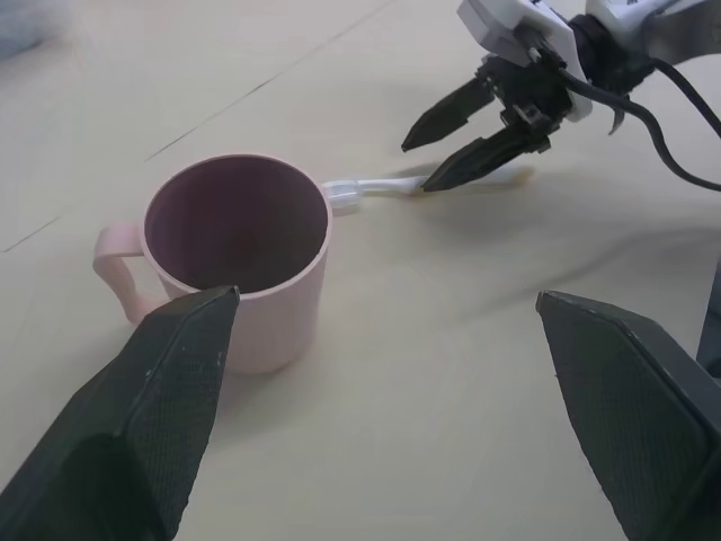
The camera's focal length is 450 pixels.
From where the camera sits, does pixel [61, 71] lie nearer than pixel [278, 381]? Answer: No
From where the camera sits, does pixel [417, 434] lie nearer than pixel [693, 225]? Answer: Yes
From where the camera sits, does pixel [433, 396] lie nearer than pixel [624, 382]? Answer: No
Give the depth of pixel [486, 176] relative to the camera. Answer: 0.350 m
